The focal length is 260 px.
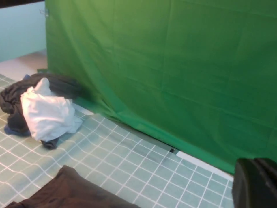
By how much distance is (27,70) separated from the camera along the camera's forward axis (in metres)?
1.167

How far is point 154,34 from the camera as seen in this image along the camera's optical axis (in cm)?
70.7

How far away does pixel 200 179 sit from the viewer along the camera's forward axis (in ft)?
2.402

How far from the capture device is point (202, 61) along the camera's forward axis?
25.81 inches

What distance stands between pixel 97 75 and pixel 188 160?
409mm

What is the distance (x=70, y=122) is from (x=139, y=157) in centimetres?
23.8

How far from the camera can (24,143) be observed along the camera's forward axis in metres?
0.812

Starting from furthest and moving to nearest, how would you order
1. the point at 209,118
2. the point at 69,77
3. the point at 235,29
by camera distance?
the point at 69,77 > the point at 209,118 > the point at 235,29

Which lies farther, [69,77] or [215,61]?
[69,77]

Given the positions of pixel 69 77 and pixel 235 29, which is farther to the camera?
pixel 69 77

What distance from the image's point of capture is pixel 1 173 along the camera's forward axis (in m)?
0.711

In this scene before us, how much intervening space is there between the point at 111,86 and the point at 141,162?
0.276 m

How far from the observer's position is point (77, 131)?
87.2 cm

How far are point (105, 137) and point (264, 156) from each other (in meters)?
0.478

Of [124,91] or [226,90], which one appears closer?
[226,90]

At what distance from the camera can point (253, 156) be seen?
701 mm

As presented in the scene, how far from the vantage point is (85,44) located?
87.4 cm

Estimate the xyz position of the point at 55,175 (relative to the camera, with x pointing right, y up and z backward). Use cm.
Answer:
(-21.9, -19.0, -71.4)

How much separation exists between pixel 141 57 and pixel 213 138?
1.039 ft

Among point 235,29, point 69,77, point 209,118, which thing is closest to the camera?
point 235,29

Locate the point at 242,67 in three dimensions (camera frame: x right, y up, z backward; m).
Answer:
(0.245, 0.087, -0.604)

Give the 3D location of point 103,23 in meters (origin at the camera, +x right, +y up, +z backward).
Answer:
(-0.101, 0.238, -0.790)

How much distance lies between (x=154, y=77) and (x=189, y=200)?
35.1 centimetres
